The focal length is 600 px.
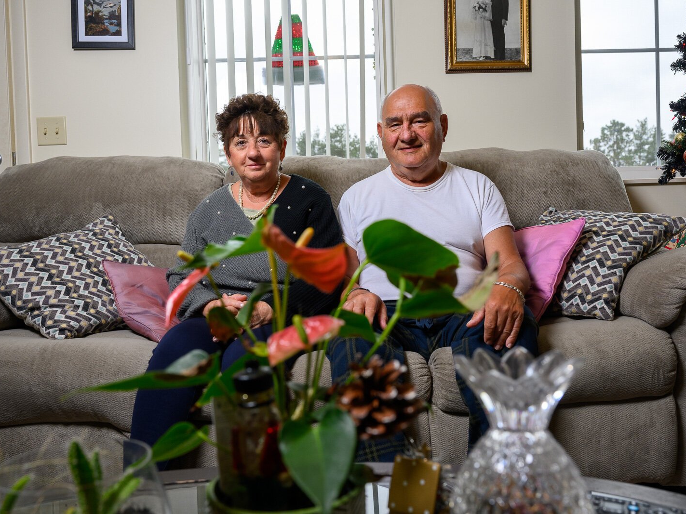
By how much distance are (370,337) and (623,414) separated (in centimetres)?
124

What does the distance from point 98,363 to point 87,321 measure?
254 mm

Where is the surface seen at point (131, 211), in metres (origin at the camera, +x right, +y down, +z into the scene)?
(-0.75, -0.16, 2.14)

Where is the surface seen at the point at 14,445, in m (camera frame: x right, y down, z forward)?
(-0.87, 0.50, 1.60)

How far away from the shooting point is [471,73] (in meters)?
2.66

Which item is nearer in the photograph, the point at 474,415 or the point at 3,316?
the point at 474,415

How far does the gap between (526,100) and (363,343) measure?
1.70 m

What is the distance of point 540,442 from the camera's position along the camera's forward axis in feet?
1.70

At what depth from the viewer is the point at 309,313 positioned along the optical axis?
1687 millimetres

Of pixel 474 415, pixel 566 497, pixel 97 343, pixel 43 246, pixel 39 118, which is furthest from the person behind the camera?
pixel 39 118

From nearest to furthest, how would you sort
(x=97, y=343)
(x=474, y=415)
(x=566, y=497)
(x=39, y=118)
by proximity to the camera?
(x=566, y=497), (x=474, y=415), (x=97, y=343), (x=39, y=118)

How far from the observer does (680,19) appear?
2.84m

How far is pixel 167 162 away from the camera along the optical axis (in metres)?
2.23

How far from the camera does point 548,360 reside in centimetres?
53

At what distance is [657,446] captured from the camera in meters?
1.55

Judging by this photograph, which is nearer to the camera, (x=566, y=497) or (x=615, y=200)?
(x=566, y=497)

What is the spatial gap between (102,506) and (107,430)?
3.96ft

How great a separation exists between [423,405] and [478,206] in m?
1.32

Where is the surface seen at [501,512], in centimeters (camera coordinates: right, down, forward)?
(14, 22, 51)

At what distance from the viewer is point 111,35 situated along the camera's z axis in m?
2.63

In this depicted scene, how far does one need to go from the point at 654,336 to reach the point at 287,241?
1438mm

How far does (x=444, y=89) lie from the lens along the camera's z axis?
2657 mm

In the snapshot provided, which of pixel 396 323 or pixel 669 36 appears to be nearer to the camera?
pixel 396 323
